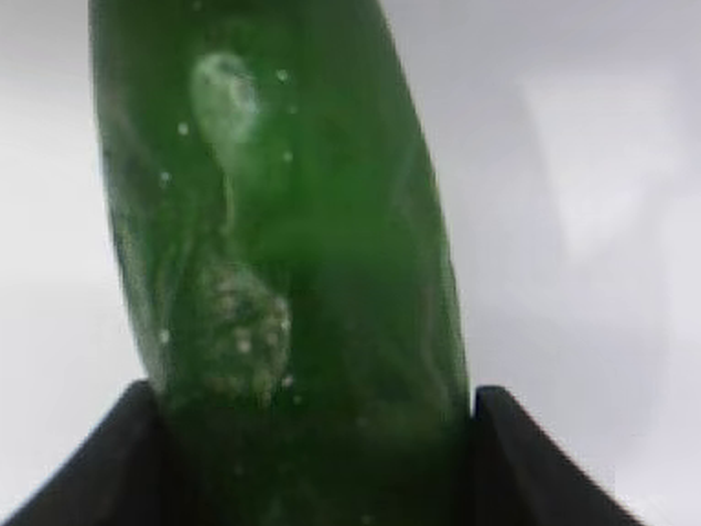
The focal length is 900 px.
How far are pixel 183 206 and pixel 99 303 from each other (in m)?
0.060

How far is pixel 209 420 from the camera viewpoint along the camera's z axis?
0.305 feet

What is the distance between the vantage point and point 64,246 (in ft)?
0.449

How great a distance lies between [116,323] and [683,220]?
0.103m

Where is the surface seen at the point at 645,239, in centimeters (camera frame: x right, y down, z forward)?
(5.4, -0.4, 16.6)

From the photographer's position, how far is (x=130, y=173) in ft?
0.295

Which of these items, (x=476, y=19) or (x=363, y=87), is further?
(x=476, y=19)

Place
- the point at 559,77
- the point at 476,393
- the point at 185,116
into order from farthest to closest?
the point at 559,77 → the point at 476,393 → the point at 185,116

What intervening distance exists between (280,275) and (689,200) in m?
0.104

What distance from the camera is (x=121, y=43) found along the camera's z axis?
89 millimetres

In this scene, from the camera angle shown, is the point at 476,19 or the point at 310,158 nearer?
the point at 310,158

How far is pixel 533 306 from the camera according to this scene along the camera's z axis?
0.166 meters

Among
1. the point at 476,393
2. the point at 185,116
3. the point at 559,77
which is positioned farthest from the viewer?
the point at 559,77

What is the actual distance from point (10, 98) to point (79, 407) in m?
0.053

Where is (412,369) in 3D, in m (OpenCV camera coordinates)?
(0.007, 0.011, 0.095)

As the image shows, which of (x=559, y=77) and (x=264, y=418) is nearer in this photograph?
(x=264, y=418)

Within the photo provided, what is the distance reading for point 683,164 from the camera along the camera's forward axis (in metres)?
0.162

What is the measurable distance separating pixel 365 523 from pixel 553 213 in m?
0.081

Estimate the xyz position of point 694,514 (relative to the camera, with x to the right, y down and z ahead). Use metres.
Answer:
(0.075, 0.054, 0.199)

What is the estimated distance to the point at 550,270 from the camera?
163mm

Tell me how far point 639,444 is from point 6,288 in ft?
0.415

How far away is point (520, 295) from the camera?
0.164 metres

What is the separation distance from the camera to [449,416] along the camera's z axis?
0.100 metres
